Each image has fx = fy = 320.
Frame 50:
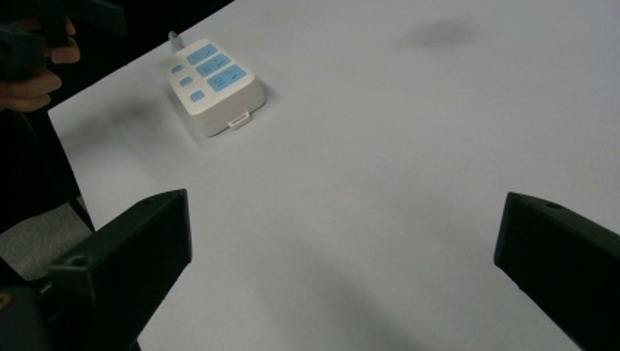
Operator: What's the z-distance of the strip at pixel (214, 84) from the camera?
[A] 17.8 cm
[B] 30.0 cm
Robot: B
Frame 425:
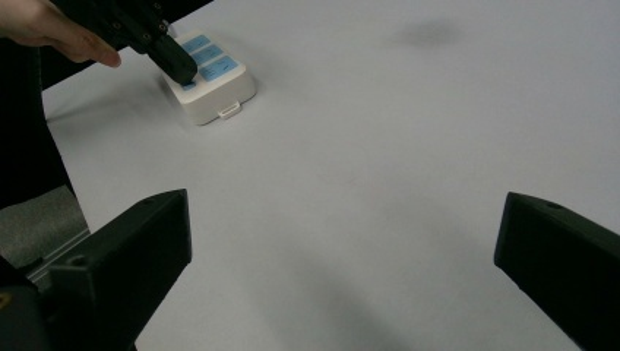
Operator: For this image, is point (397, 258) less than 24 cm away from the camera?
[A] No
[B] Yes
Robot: B
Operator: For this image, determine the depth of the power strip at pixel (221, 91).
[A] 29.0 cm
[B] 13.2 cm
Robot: A
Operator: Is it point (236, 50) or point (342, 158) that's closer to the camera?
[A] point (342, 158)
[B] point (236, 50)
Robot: A
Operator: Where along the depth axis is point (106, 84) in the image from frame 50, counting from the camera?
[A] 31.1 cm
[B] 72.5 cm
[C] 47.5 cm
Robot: C
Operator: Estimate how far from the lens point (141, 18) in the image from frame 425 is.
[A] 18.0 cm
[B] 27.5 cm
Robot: B
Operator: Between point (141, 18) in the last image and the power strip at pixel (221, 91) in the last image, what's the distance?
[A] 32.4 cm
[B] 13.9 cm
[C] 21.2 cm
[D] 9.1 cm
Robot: D
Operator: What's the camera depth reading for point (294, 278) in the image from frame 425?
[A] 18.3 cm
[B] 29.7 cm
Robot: A
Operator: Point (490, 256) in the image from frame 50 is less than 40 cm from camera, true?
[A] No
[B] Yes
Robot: B
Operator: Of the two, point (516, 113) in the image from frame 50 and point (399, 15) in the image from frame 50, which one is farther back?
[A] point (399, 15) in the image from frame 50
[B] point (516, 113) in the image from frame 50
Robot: A
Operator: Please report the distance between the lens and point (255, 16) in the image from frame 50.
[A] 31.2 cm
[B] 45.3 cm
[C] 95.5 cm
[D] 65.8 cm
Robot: B
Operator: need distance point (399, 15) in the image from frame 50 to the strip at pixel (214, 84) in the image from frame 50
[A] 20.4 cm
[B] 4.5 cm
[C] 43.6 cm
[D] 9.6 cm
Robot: A
